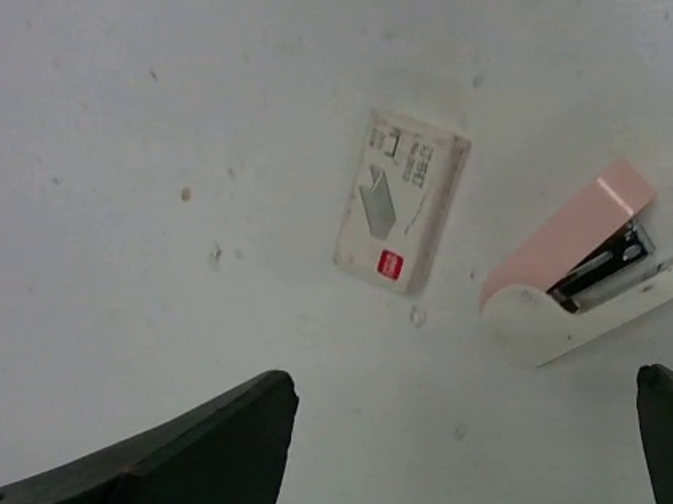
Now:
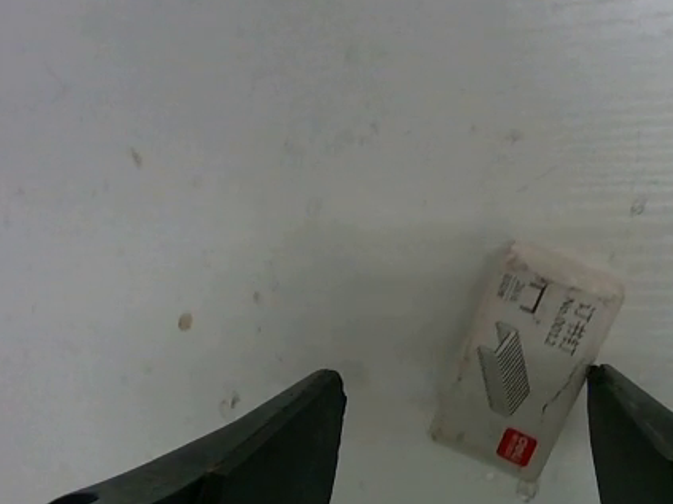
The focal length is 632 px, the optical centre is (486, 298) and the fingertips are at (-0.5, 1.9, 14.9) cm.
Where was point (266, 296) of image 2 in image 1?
[236, 170]
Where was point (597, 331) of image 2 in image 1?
[436, 167]
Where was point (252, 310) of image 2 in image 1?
[227, 182]
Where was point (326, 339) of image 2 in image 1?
[277, 199]
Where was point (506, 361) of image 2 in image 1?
[379, 196]
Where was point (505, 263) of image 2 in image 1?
[372, 120]
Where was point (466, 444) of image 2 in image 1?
[356, 265]
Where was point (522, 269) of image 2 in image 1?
[383, 123]
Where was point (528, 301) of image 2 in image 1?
[389, 147]
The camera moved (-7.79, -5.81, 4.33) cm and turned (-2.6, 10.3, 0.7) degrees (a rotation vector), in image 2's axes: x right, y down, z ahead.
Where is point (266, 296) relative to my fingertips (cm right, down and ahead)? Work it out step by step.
Match in image 1: (236, 170)
Lens distortion: small
Without the rotation = (236, 170) rotated by (2.6, -10.3, -0.7) degrees = (87, 130)
Parallax in x = 87 - 266 = -179 px
Pixels from centre = 87 - 486 = -399 px
Depth = (focal length * move right - pixels from centre * move ahead) / parallax = (632 * (-7.79) - (-399) * 4.33) / (-179) = (-4923.28 - (-1727.67)) / (-179) = -3195.61 / (-179) = 17.9 cm
Right of the camera = (x - centre x) * depth / focal length = (266 - 486) * 17.9 / 632 = -6.2 cm
Down from the camera = (y - centre y) * depth / focal length = (296 - 298) * 17.9 / 632 = -0.1 cm
From the fingertips = (right, down, depth) - fingertips = (-6.2, -0.1, 17.9) - (-0.5, 1.9, 14.9) = (-5.7, -2.0, 3.0) cm
Between the fingers? no
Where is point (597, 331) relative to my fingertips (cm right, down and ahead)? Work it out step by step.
Match in image 1: (436, 167)
Lens distortion: small
Without the rotation = (436, 167) rotated by (2.6, -10.3, -0.7) degrees = (316, 133)
Parallax in x = 316 - 597 = -281 px
Pixels from centre = 316 - 486 = -170 px
Depth = (focal length * move right - pixels from centre * move ahead) / parallax = (632 * (-7.79) - (-170) * 4.33) / (-281) = (-4923.28 - (-736.1)) / (-281) = -4187.18 / (-281) = 14.9 cm
Right of the camera = (x - centre x) * depth / focal length = (597 - 486) * 14.9 / 632 = 2.6 cm
Down from the camera = (y - centre y) * depth / focal length = (331 - 298) * 14.9 / 632 = 0.8 cm
From the fingertips = (right, down, depth) - fingertips = (2.6, 0.8, 14.9) - (-0.5, 1.9, 14.9) = (3.1, -1.1, 0.0) cm
Between the fingers? maybe
